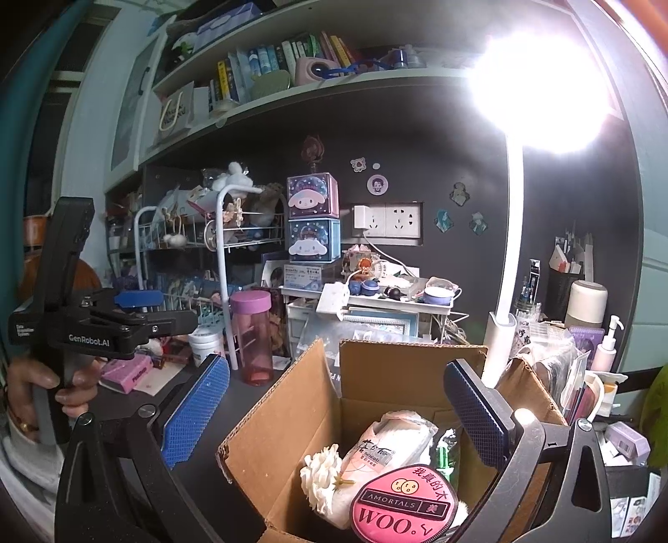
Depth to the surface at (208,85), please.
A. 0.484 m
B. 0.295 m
A. 0.484 m
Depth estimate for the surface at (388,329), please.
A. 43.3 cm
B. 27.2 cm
A. 43.3 cm
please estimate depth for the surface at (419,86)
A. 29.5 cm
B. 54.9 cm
A. 29.5 cm
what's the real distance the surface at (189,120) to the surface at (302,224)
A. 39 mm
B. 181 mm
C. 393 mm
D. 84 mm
C. 393 mm
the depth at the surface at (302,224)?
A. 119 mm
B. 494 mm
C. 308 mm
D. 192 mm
B. 494 mm
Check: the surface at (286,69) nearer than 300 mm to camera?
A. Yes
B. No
B. No
